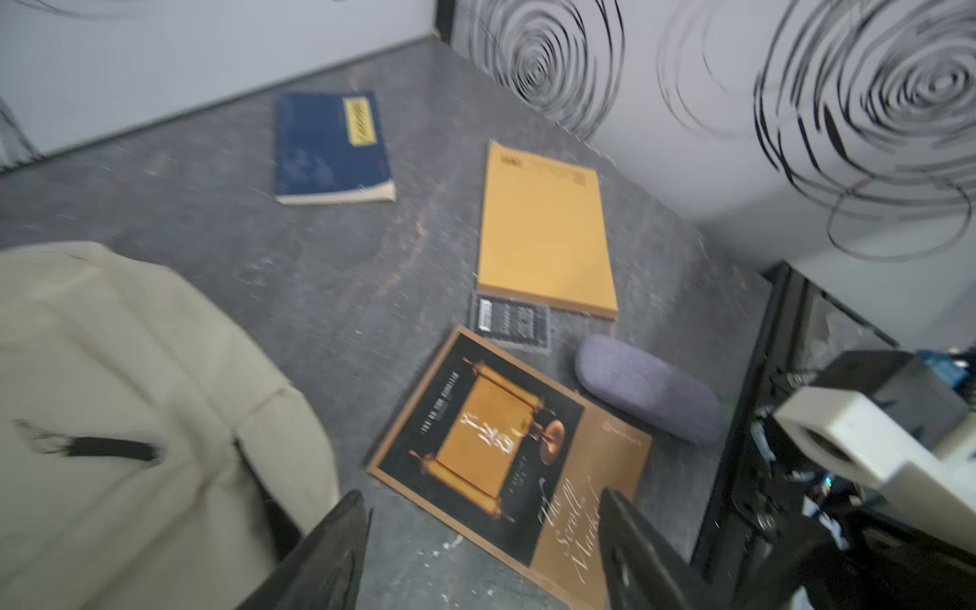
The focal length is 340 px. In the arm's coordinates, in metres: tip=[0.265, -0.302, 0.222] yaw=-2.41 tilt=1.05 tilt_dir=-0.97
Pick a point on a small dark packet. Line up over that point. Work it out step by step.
Small dark packet: pixel (513, 319)
Where the gripper would land: (424, 528)
Error right in the picture ≈ 0.078 m
Error up in the picture ≈ 0.180 m
Picture right, in the arm's axes = (cos(yaw), sin(yaw)) = (cos(-2.41), sin(-2.41)) = (-0.744, -0.668)
Picture up, in the arm's axes = (-sin(yaw), cos(yaw)) = (0.668, -0.744)
Move = error right × picture right + error up × picture up = 0.078 × (-0.744, -0.668) + 0.180 × (0.668, -0.744) = (0.062, -0.186) m
New position = tip + move = (0.265, -0.302) + (0.062, -0.186) = (0.327, -0.488) m
Distance to move = √(0.062² + (-0.186)²) = 0.196 m
Already lined up (within 0.02 m)? 0.196 ≥ 0.02, so no
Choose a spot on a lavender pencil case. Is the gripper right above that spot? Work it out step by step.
Lavender pencil case: pixel (650, 388)
Where the gripper would land: (424, 528)
Error right in the picture ≈ 0.208 m
Error up in the picture ≈ 0.109 m
Picture right, in the arm's axes = (cos(yaw), sin(yaw)) = (cos(-2.41), sin(-2.41)) = (-0.744, -0.668)
Picture up, in the arm's axes = (-sin(yaw), cos(yaw)) = (0.668, -0.744)
Move = error right × picture right + error up × picture up = 0.208 × (-0.744, -0.668) + 0.109 × (0.668, -0.744) = (-0.082, -0.220) m
New position = tip + move = (0.265, -0.302) + (-0.082, -0.220) = (0.183, -0.522) m
Distance to move = √((-0.082)² + (-0.220)²) = 0.235 m
Lined up (within 0.02 m)? 0.235 ≥ 0.02, so no
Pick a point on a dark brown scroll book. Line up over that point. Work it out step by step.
Dark brown scroll book: pixel (507, 449)
Where the gripper would land: (424, 528)
Error right in the picture ≈ 0.066 m
Error up in the picture ≈ 0.055 m
Picture right, in the arm's axes = (cos(yaw), sin(yaw)) = (cos(-2.41), sin(-2.41)) = (-0.744, -0.668)
Picture up, in the arm's axes = (-sin(yaw), cos(yaw)) = (0.668, -0.744)
Move = error right × picture right + error up × picture up = 0.066 × (-0.744, -0.668) + 0.055 × (0.668, -0.744) = (-0.012, -0.085) m
New position = tip + move = (0.265, -0.302) + (-0.012, -0.085) = (0.253, -0.387) m
Distance to move = √((-0.012)² + (-0.085)²) = 0.086 m
Already lined up (within 0.02 m)? 0.086 ≥ 0.02, so no
